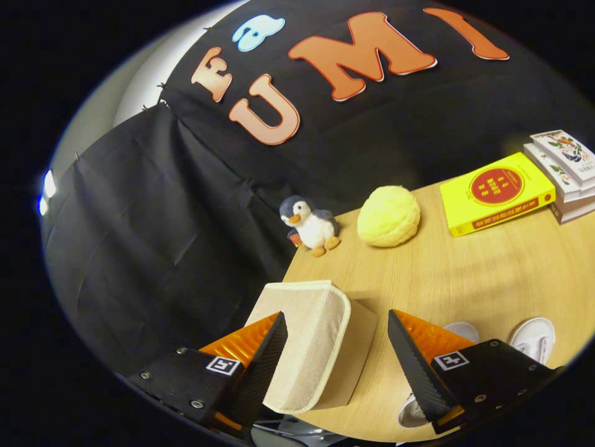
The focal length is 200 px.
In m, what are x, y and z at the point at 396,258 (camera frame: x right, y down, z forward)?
(0.229, 0.094, 0.429)

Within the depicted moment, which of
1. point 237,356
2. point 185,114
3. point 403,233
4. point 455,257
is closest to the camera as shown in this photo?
point 237,356

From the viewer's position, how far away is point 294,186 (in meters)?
0.922

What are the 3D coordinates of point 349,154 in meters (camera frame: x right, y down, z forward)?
(0.173, -0.282, 0.664)

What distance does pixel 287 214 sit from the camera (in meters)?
0.601

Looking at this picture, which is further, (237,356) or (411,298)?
(411,298)

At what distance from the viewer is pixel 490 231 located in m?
0.279

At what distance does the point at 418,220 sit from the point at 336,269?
10.94 inches

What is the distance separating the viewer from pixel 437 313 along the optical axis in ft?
0.870

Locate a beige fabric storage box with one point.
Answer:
[312, 344]

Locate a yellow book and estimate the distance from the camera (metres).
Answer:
(495,192), 0.273 metres

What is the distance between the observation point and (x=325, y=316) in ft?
0.842

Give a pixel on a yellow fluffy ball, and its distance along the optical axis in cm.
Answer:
[388,216], 41.4 cm

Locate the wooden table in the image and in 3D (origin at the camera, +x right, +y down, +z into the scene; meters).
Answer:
(489, 279), at (0.333, 0.113, 0.224)

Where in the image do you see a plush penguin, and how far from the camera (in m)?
[310, 225], 0.617 m

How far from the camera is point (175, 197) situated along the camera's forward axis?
0.844 m

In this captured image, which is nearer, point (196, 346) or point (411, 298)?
point (411, 298)

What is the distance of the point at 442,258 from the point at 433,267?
30 millimetres

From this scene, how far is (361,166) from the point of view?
26.69 inches

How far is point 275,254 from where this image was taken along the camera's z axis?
1.084m

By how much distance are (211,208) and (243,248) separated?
0.941 ft

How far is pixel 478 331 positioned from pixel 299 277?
1.853 feet
